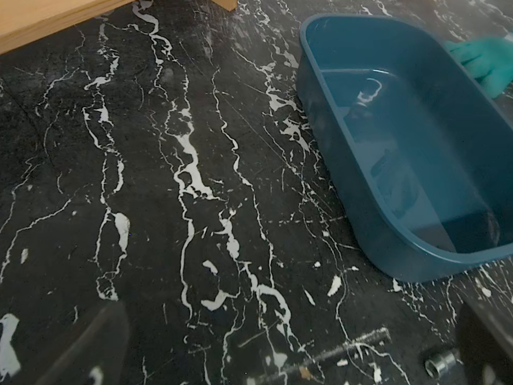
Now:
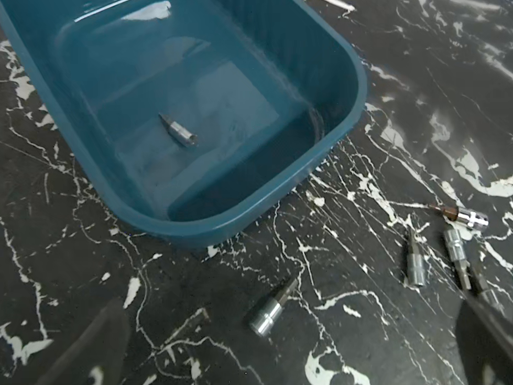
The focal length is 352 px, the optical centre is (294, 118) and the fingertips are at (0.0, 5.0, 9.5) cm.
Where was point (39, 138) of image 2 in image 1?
[281, 141]
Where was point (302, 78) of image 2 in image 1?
[484, 183]
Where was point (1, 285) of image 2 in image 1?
[248, 232]
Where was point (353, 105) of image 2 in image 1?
out of view
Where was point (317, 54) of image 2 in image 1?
out of view
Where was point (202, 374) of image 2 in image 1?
[382, 381]
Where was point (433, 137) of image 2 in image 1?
out of view
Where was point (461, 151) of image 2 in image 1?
out of view
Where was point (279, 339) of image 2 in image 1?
out of view
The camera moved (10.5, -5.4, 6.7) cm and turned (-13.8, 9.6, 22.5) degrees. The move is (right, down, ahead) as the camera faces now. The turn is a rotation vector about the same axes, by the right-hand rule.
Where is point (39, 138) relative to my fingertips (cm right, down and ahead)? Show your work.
In image 1: (281, 141)
Lens distortion: small
Without the rotation = (281, 141) rotated by (13.8, -9.6, -22.5) degrees = (215, 72)
Shift in x = 215 - 39 = 176 px
Pixels from centre = 215 - 294 = -79 px
Depth = (focal length * move right - pixels from centre * move ahead) / shift = (352 * 10.5 - (-79) * 6.7) / 176 = (3696 - (-529.3)) / 176 = 4225.3 / 176 = 24.0 cm
Right of the camera: about -17.4 cm
Down from the camera: about 1.2 cm
Offset = (right, down, depth) - fingertips = (-17.4, 1.2, 24.0) - (0.0, 5.0, 9.5) = (-17.4, -3.8, 14.5) cm
Between the fingers? no
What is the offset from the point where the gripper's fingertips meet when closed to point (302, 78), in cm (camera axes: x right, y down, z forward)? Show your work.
In image 1: (484, 183)
Lens distortion: small
Without the rotation = (484, 183) rotated by (13.8, -9.6, -22.5) degrees = (409, 36)
Shift in x = 409 - 302 = 107 px
Pixels from centre = 409 - 294 = 115 px
Depth = (focal length * move right - pixels from centre * move ahead) / shift = (352 * 10.5 - 115 * 6.7) / 107 = (3696 - 770.5) / 107 = 2925.5 / 107 = 27.3 cm
Right of the camera: about 0.6 cm
Down from the camera: about -2.9 cm
Offset = (right, down, depth) - fingertips = (0.6, -2.9, 27.3) - (0.0, 5.0, 9.5) = (0.6, -7.9, 17.8) cm
Between the fingers? no
